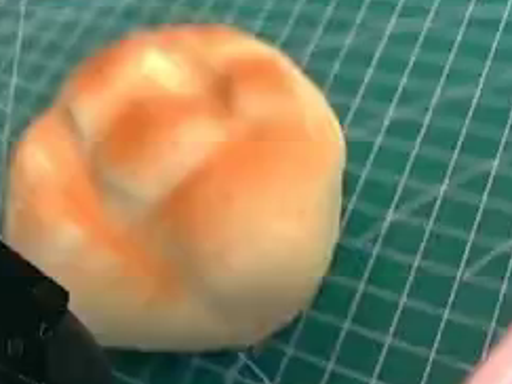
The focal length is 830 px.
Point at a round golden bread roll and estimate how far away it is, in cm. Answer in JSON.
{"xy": [173, 184], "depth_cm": 16.6}
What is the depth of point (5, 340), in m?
0.095
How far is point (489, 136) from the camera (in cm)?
20.3
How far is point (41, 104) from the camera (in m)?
0.252
